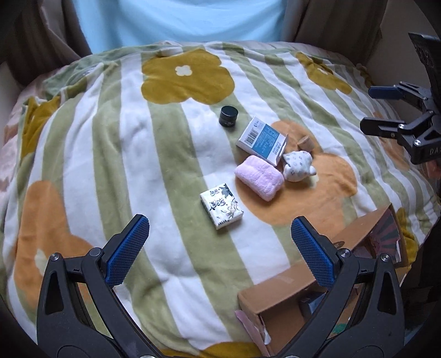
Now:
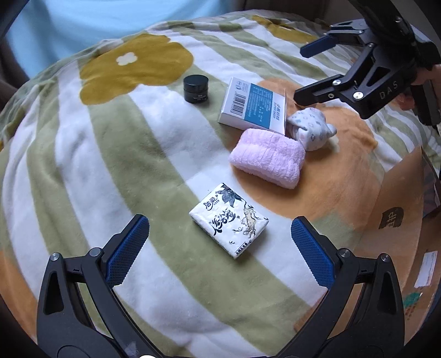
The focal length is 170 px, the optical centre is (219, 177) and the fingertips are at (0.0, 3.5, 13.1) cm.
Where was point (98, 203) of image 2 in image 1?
[145, 172]
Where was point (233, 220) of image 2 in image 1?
[223, 205]
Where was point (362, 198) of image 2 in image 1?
[320, 227]
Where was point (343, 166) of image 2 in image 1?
[313, 199]
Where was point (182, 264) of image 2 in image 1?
[184, 223]
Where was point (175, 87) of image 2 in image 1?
[215, 109]
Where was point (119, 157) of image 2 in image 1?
[166, 148]
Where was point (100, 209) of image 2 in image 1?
[145, 176]
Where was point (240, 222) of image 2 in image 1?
[226, 208]
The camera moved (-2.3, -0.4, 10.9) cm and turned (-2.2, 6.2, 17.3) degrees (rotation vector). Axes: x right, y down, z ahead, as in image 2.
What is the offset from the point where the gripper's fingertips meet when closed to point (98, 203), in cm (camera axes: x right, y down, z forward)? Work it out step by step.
In image 1: (145, 172)
Lens distortion: too large to triangulate
Estimated depth ~ 15.2 cm
Right of the camera ~ -13.3 cm
Down from the camera ~ 2.9 cm
From the fingertips = (right, down, depth) - fingertips = (-13.3, 2.9, 15.2) - (0.0, 3.5, 13.1) = (-13.3, -0.6, 2.1) cm
Between the fingers? no
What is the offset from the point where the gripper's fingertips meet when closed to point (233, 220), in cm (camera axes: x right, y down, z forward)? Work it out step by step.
In image 1: (223, 205)
Lens distortion: small
With the camera's turn undone = (223, 205) rotated by (2.2, -6.2, -17.3) degrees = (212, 199)
Parallax in x = 212 - 233 = -21 px
Pixels from centre = 212 - 219 = -7 px
Depth = (focal length * move right - pixels from centre * move ahead) / parallax = (170 * (-2.3) - (-7) * 10.9) / (-21) = (-391 - (-76.3)) / (-21) = -314.7 / (-21) = 15.0 cm
Right of the camera ~ 1.3 cm
Down from the camera ~ 4.0 cm
From the fingertips = (right, down, depth) - fingertips = (1.3, 4.0, 15.0) - (0.0, 3.5, 13.1) = (1.3, 0.5, 1.9) cm
Between the fingers? no
